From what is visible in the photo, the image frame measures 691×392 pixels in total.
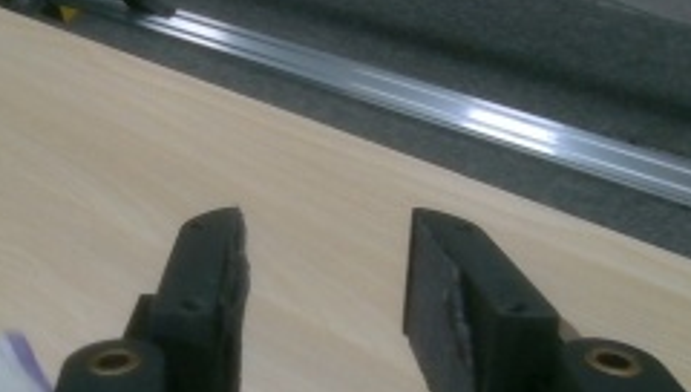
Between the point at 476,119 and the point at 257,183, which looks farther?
the point at 476,119

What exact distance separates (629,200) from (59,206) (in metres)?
1.01

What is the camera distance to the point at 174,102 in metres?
0.40

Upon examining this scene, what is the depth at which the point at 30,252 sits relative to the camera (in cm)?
33.8

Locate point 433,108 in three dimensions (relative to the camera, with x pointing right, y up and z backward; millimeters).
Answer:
(162, 166, -1226)

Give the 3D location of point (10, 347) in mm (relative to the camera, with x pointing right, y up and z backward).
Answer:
(-175, -79, -305)

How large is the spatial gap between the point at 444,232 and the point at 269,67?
126.7 cm

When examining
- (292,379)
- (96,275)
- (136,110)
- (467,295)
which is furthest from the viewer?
(136,110)

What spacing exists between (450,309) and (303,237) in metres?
0.26

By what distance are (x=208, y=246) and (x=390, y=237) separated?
262 mm

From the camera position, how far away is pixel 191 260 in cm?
8.2

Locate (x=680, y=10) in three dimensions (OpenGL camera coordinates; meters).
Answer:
(0.682, 0.381, -1.391)

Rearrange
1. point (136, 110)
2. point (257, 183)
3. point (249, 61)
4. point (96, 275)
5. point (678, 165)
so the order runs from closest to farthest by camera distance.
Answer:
point (96, 275)
point (257, 183)
point (136, 110)
point (678, 165)
point (249, 61)

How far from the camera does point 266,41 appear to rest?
134.8cm

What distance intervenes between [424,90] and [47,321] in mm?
1024

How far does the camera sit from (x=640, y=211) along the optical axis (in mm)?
1114

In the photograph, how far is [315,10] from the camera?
56.09 inches

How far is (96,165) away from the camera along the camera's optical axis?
37.3 centimetres

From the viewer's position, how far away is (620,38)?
4.414 ft

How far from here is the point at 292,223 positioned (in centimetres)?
35.0

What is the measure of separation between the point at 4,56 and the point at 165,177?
0.586 ft

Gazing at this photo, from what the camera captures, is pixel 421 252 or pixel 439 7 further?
pixel 439 7

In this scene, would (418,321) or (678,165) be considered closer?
(418,321)
